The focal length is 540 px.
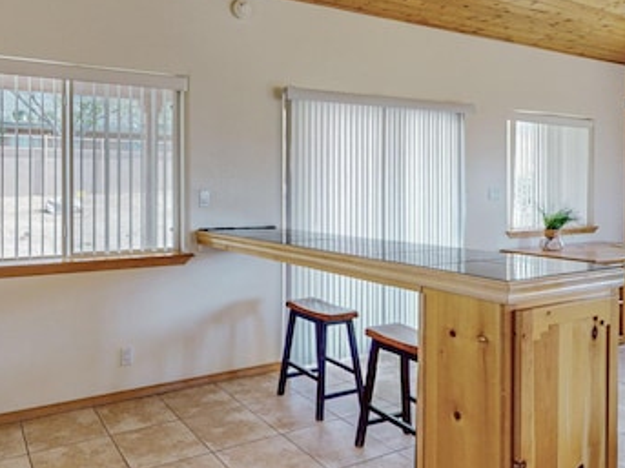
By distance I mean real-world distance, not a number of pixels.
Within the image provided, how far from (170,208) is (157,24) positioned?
115cm

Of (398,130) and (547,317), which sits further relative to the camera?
(398,130)

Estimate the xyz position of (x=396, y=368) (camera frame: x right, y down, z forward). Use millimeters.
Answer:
(563, 952, 4120)

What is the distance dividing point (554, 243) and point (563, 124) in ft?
4.73

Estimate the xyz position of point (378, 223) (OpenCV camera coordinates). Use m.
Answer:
(0.47, -0.10, 4.26)

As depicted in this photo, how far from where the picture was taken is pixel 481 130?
4.98 metres

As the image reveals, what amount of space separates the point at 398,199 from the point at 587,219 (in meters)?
2.78

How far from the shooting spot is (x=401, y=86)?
4365 mm

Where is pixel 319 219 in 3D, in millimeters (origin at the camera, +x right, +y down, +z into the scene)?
(28, -116, 3941)

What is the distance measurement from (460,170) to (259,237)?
252cm

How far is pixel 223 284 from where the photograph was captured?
11.6 feet

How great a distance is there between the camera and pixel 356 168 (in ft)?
13.5

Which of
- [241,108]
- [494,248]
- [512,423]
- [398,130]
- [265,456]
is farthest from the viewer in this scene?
[494,248]

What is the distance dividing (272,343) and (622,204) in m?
4.61

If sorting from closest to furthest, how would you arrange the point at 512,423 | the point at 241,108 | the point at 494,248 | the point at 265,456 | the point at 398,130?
the point at 512,423, the point at 265,456, the point at 241,108, the point at 398,130, the point at 494,248

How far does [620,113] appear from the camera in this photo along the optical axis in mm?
6352

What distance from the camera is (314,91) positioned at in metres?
3.77

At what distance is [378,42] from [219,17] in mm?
1376

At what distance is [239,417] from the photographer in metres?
3.09

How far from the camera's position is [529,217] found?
556 cm

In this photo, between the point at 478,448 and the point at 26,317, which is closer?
the point at 478,448

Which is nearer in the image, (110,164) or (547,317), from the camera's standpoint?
(547,317)

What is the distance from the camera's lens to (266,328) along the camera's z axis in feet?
12.4
